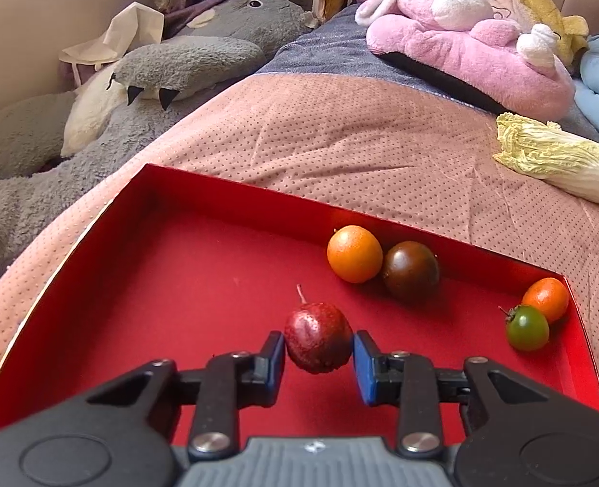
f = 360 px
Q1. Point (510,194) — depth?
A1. 0.33 metres

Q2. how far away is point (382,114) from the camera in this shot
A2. 0.38 metres

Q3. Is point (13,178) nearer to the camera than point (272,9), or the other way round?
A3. point (13,178)

